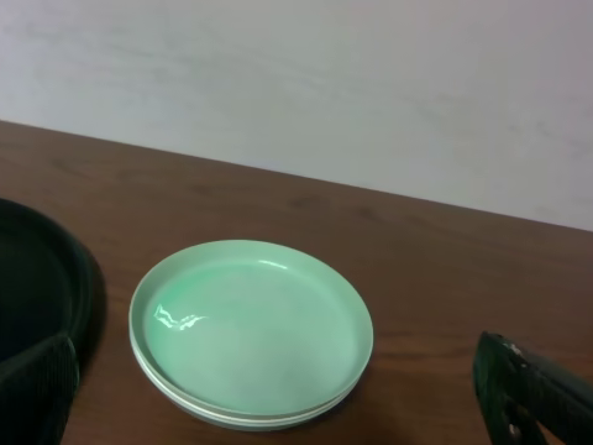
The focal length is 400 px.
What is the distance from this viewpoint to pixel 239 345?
0.308m

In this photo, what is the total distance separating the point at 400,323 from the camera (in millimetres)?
377

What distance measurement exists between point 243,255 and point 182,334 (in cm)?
10.3

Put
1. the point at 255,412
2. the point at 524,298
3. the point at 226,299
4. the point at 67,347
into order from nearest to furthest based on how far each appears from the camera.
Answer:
the point at 67,347 → the point at 255,412 → the point at 226,299 → the point at 524,298

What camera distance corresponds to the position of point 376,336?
356 mm

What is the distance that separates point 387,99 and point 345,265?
0.256 m

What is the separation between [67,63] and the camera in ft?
1.806

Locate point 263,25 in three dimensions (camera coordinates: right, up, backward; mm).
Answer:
(-43, 258, -519)

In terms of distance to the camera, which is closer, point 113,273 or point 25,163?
point 113,273

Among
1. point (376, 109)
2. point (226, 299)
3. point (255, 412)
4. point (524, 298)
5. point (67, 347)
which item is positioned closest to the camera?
point (67, 347)

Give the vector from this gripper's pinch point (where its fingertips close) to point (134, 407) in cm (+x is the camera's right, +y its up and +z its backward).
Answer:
(-9.9, -8.6, -15.9)

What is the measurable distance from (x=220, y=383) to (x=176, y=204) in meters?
0.266

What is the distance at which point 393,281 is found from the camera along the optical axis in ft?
1.416

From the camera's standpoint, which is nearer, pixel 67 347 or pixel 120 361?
pixel 67 347

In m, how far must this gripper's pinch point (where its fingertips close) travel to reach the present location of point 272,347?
0.227

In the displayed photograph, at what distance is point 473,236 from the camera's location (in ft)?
1.818

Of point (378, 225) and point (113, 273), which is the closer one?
point (113, 273)

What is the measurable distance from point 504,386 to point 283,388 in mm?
219

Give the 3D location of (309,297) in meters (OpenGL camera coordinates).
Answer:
(0.011, -0.067, -0.363)

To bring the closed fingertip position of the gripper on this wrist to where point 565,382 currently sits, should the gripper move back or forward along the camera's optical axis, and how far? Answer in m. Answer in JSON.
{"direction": "back", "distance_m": 0.022}

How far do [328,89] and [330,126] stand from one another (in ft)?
0.172

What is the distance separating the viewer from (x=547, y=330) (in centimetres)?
41.0

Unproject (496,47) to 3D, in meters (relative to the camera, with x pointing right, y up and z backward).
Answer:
(0.252, 0.222, -0.523)

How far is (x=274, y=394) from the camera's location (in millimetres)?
277

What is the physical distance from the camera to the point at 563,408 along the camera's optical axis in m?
0.070

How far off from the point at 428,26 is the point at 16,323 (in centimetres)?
54.5

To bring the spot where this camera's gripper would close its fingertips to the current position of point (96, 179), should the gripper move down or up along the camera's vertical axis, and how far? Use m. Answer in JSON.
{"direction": "up", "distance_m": 0.090}
